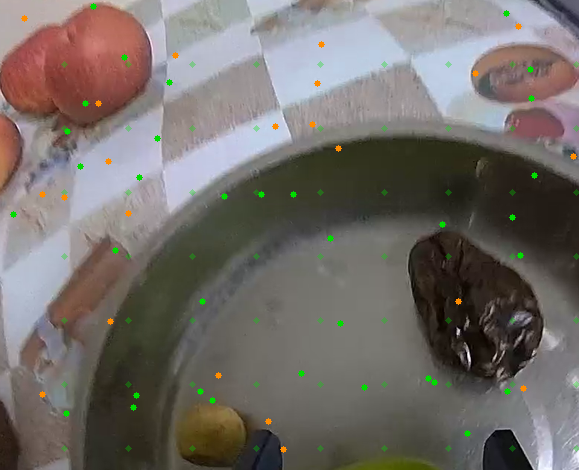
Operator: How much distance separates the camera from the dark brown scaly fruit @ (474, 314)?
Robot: 12.2 cm.
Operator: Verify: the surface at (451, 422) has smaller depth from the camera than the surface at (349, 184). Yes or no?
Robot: Yes.
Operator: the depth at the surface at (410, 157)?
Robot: 16.2 cm.
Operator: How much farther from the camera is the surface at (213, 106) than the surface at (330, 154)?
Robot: 7.1 cm.
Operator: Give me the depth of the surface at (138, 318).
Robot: 17.2 cm.
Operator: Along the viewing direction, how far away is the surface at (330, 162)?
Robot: 17.0 cm.
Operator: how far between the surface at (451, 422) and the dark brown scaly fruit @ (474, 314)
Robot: 4.3 cm.
